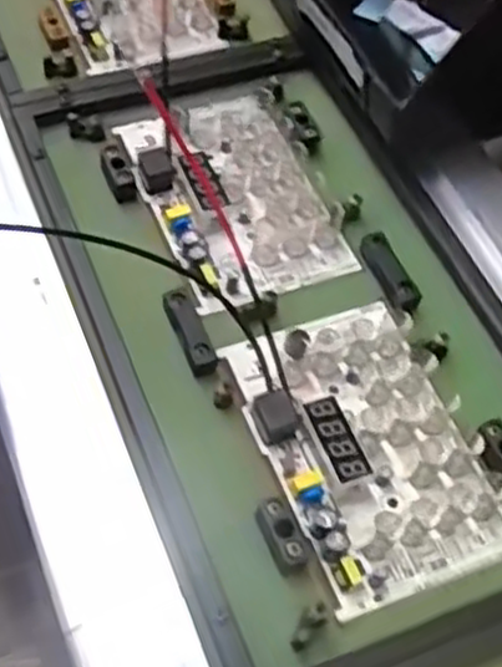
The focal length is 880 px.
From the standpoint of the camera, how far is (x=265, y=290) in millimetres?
447

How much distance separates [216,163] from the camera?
0.490 meters

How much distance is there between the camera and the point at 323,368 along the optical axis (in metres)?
0.424

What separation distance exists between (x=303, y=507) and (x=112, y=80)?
0.918ft

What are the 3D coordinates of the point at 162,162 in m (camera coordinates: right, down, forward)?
(-0.048, -0.093, 0.474)

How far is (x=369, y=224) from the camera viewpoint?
0.469 metres

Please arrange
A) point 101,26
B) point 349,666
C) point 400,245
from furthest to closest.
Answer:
point 101,26 → point 400,245 → point 349,666

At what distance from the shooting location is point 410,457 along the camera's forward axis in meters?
0.406

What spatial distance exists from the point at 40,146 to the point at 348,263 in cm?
18.3

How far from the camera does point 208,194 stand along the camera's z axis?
45.9 cm

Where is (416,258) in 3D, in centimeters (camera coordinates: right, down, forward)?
(8.4, -3.9, 45.5)

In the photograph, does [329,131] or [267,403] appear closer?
[267,403]

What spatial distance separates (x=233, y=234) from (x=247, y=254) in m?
0.013

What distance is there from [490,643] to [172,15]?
0.405m

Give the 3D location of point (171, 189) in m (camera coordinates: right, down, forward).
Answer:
(-0.044, -0.079, 0.481)

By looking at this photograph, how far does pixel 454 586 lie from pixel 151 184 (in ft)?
0.834

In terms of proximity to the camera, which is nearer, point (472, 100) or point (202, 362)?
point (202, 362)

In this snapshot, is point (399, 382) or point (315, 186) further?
point (315, 186)

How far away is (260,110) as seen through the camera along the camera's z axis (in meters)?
0.500

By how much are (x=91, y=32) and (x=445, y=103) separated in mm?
214

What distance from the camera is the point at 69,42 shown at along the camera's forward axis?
519mm

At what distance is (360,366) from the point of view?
42.4 centimetres

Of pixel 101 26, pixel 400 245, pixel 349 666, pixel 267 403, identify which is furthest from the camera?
pixel 101 26
